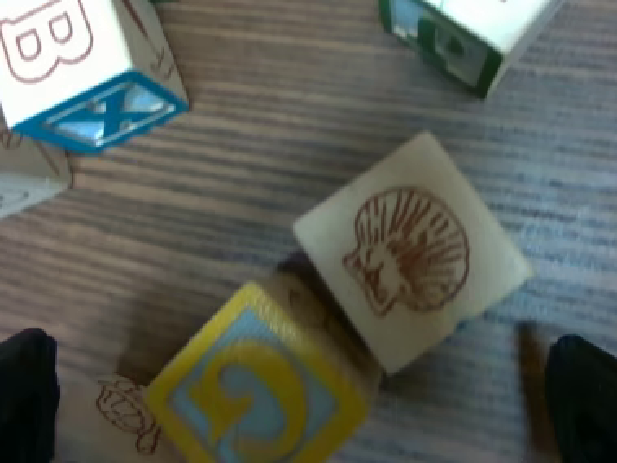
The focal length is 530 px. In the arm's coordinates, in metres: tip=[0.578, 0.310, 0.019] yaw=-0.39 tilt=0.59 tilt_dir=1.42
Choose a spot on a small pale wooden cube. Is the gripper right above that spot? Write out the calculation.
Small pale wooden cube: at (411, 250)
Spot straight below the gripper: (313, 361)
Gap right in the image ≈ 0.018 m
Gap up in the image ≈ 0.020 m
Image right, in the arm's axes = (cos(yaw), sin(yaw)) = (cos(-0.39), sin(-0.39)) = (0.925, -0.380)
Image up, in the arm's axes = (-sin(yaw), cos(yaw)) = (0.380, 0.925)
Move = gap right × image right + gap up × image up = 0.018 × (0.925, -0.380) + 0.020 × (0.380, 0.925) = (0.024, 0.012) m
New position = tip + move = (0.578, 0.310) + (0.024, 0.012) = (0.602, 0.322) m
Distance to move = √(0.024² + 0.012²) = 0.027 m
Lined up (within 0.02 m)? 0.027 ≥ 0.02, so no
